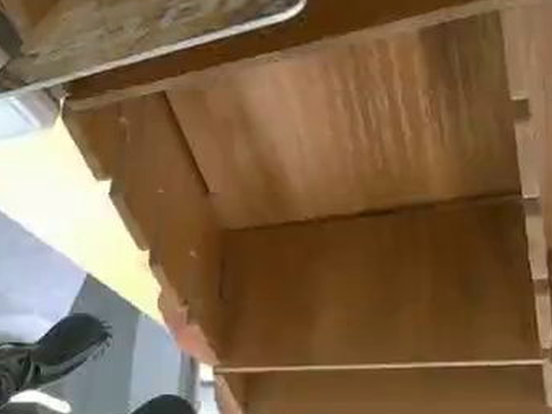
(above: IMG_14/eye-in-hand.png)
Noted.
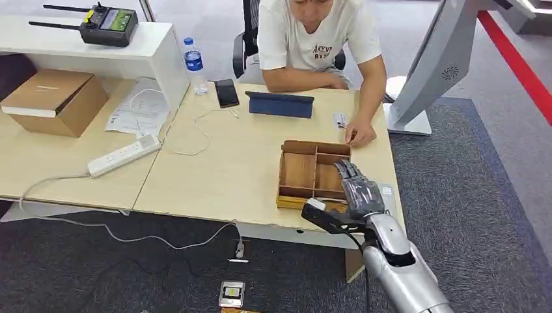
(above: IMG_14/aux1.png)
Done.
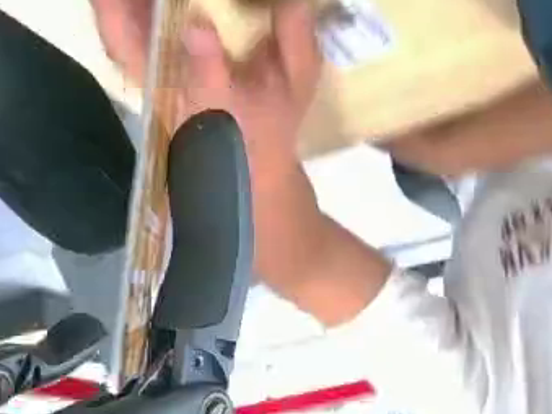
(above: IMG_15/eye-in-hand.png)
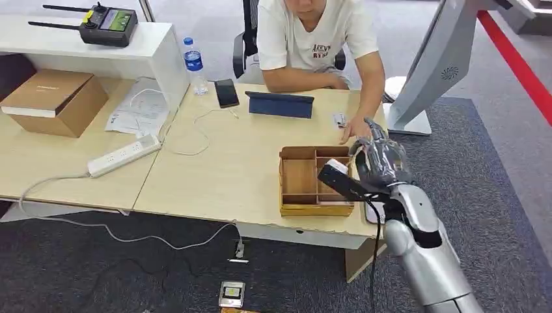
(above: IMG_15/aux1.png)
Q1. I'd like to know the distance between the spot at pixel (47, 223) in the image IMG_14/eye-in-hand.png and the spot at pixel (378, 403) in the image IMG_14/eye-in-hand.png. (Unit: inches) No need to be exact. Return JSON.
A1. {"value_in": 10}

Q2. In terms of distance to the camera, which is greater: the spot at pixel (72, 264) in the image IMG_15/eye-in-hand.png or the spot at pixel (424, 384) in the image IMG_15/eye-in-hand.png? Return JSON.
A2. {"value": "spot at pixel (72, 264) in the image IMG_15/eye-in-hand.png"}

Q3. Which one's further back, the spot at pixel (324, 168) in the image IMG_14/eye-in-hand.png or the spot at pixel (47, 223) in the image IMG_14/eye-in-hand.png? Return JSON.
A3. {"value": "spot at pixel (47, 223) in the image IMG_14/eye-in-hand.png"}

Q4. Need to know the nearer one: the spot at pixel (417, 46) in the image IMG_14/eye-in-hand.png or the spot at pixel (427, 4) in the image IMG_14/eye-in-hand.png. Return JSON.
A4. {"value": "spot at pixel (427, 4) in the image IMG_14/eye-in-hand.png"}

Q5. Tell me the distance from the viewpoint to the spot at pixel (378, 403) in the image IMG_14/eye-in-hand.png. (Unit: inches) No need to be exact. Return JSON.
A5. {"value_in": 9}

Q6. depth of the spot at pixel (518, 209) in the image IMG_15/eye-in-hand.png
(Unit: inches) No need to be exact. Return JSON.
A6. {"value_in": 31}

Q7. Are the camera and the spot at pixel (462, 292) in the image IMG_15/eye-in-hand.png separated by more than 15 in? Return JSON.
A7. {"value": true}

